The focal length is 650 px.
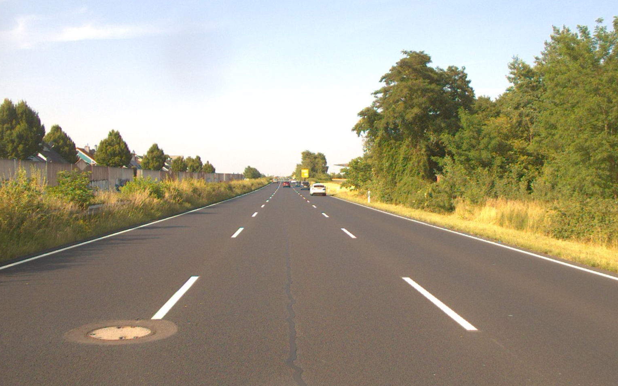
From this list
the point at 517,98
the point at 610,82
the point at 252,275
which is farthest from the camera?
the point at 517,98

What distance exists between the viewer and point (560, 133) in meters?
30.9

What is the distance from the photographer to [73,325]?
7059 millimetres

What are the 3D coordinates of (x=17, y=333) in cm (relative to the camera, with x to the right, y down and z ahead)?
(-299, 138, 668)

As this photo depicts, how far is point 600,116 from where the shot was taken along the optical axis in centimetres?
3024

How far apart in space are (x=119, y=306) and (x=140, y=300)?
0.30m

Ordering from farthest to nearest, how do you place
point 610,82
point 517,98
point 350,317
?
point 517,98, point 610,82, point 350,317

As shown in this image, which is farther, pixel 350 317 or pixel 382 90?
pixel 382 90

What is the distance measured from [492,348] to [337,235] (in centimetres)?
1333

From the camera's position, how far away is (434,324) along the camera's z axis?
7.32 meters

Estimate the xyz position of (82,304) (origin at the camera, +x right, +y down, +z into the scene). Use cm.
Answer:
(-287, 135, 828)

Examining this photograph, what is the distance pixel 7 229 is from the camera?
13929 millimetres

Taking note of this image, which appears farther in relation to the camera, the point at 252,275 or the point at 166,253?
the point at 166,253

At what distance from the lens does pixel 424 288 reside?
32.2 feet

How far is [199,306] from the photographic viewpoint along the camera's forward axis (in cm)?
809

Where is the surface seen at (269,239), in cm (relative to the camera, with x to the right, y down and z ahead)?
(-110, 121, 1807)

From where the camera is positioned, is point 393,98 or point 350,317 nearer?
point 350,317

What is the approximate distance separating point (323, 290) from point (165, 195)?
23.0 metres

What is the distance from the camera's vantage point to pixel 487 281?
10550mm

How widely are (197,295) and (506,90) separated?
47.6 metres

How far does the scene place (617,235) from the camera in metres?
21.5

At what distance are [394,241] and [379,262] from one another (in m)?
4.70

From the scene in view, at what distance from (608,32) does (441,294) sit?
92.6 ft
